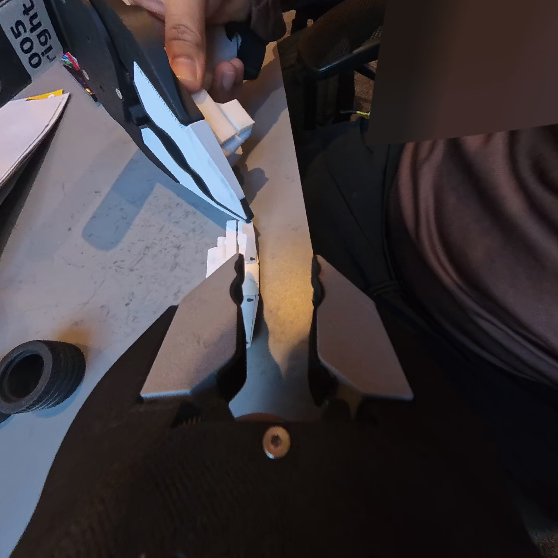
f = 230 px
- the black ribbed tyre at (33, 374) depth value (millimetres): 163
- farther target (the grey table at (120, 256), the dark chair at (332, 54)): dark chair
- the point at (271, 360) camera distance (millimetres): 151
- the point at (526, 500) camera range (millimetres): 182
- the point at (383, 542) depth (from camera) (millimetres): 38
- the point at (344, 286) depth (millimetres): 104
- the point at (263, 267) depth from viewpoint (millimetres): 175
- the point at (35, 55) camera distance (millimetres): 140
